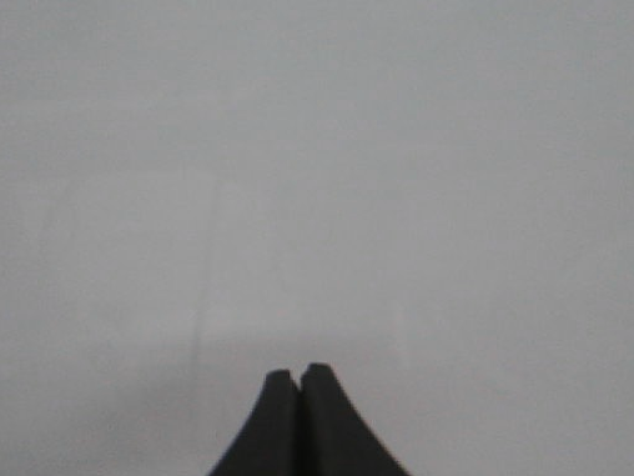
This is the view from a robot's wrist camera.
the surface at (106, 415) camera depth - 25 cm.
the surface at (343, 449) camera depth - 8 cm.
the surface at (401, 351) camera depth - 26 cm.
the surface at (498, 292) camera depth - 26 cm.
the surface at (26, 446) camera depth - 25 cm.
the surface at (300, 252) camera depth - 25 cm.
